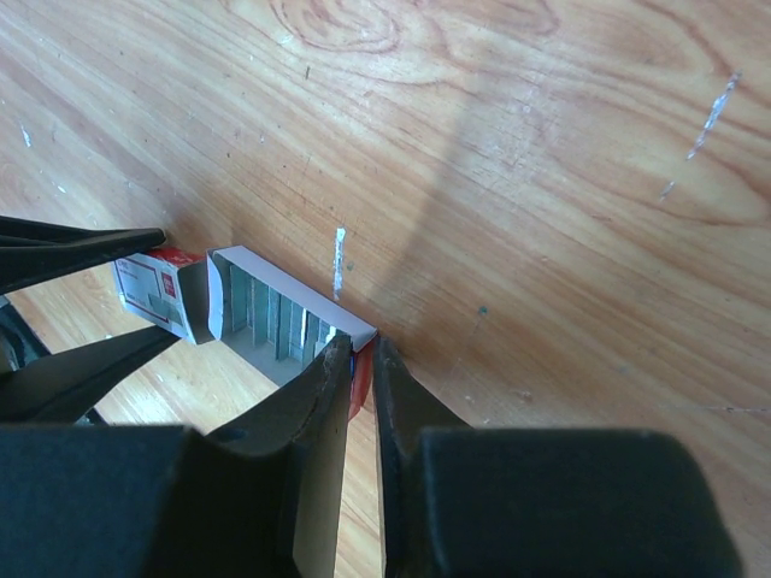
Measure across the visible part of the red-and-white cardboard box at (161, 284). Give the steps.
True span ~ 3.6 cm
Endpoints: (158, 249), (165, 327)
Span in pixels = sqrt((165 - 158)**2 + (327 - 249)**2) = 78 px
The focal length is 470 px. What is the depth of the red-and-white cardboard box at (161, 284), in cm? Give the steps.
Distance from the camera = focal length * true span / span in pixels = 470 * 3.6 / 78 = 21.7 cm
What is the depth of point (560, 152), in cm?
9.8
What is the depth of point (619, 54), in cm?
8.6
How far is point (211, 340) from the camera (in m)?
0.211
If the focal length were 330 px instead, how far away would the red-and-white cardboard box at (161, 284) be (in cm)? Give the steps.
Distance from the camera = focal length * true span / span in pixels = 330 * 3.6 / 78 = 15.2 cm
